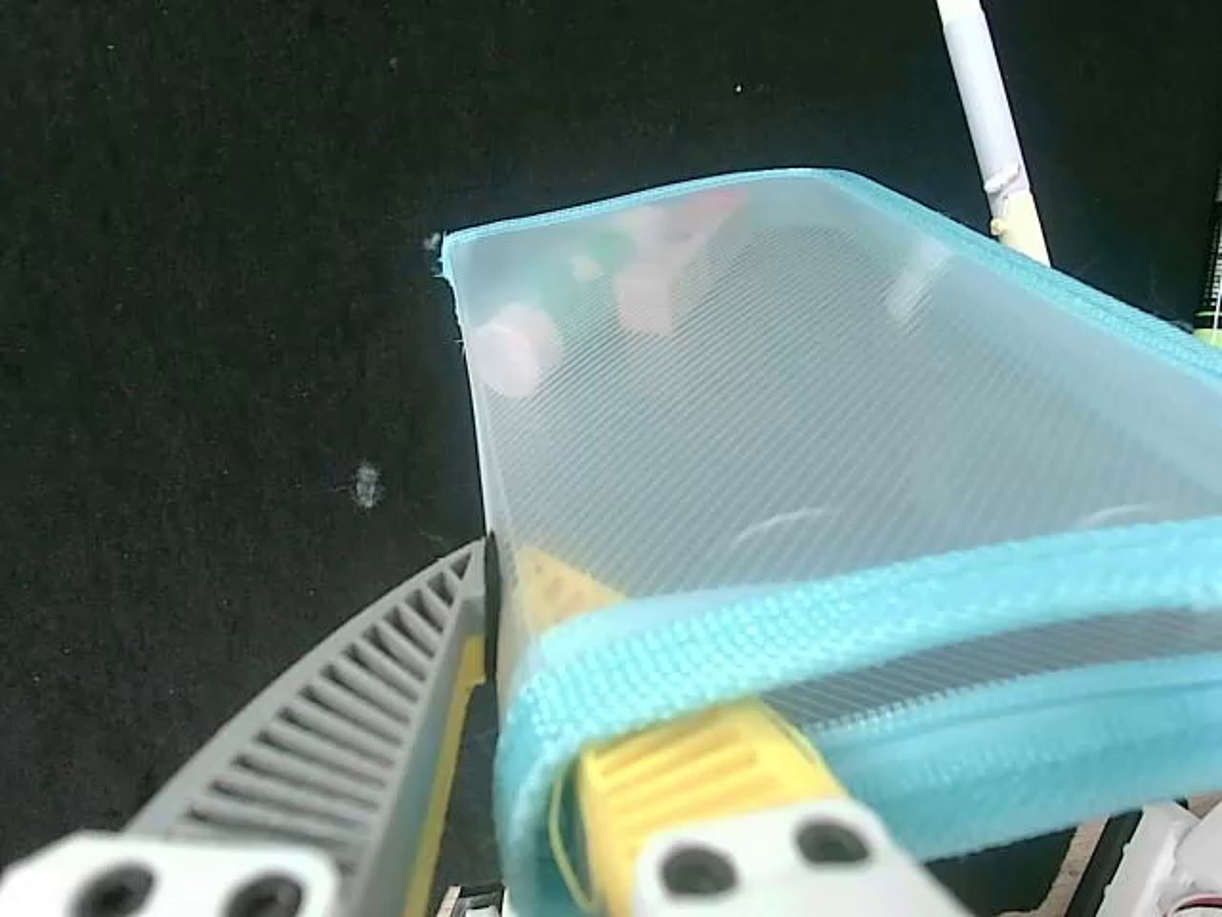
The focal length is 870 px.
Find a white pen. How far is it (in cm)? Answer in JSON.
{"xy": [984, 106], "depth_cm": 28.3}
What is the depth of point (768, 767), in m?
0.080
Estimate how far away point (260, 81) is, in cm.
27.9
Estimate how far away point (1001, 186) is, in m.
0.285
